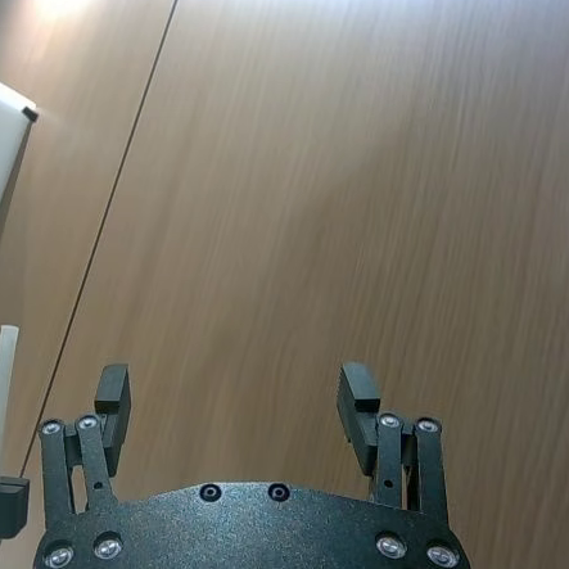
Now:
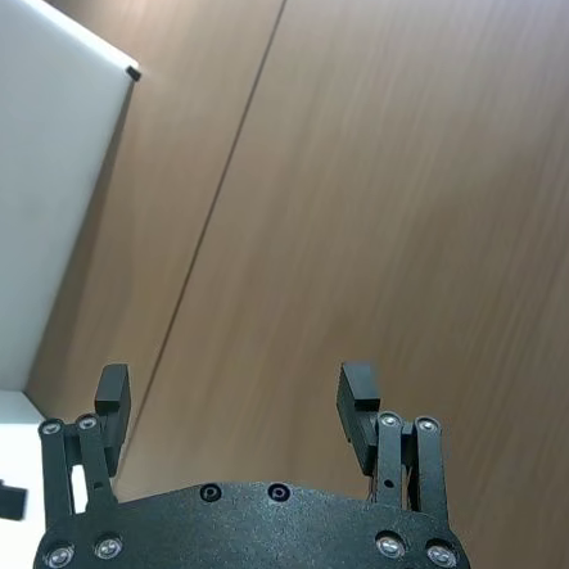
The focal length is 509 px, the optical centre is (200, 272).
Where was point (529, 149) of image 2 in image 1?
[388, 135]
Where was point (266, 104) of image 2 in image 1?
[150, 126]
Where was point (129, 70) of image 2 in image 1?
[25, 111]
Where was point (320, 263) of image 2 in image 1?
[200, 276]
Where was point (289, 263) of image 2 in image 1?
[171, 280]
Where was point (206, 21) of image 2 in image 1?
[98, 58]
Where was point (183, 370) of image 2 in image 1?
[67, 411]
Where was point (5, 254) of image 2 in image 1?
out of view
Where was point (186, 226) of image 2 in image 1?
[75, 257]
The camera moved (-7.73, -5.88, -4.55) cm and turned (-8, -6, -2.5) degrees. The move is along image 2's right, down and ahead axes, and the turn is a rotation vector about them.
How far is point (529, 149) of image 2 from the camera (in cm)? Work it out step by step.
In image 1: (388, 135)
Lens distortion: small
With the camera's turn undone = (388, 135) rotated by (8, 6, 2.5) degrees = (471, 57)
Disparity in y = 57 - 149 = -92 px
Pixels from centre = 57 - 272 = -215 px
Depth = (focal length × move down - pixels from centre × move ahead) / disparity = (509 × (-5.88) - (-215) × (-4.55)) / (-92) = (-2992.92 - 978.25) / (-92) = -3971.17 / (-92) = 43.2 cm
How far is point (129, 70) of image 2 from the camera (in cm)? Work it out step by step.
In image 1: (25, 111)
Lens distortion: small
With the camera's turn undone = (25, 111) rotated by (8, 6, 2.5) degrees = (84, 28)
Disparity in x = 84 - 129 = -45 px
Pixels from centre = 84 - 200 = -116 px
Depth = (focal length × move right - pixels from centre × move ahead) / disparity = (509 × (-7.73) - (-116) × (-4.55)) / (-45) = (-3934.57 - 527.8) / (-45) = -4462.37 / (-45) = 99.2 cm
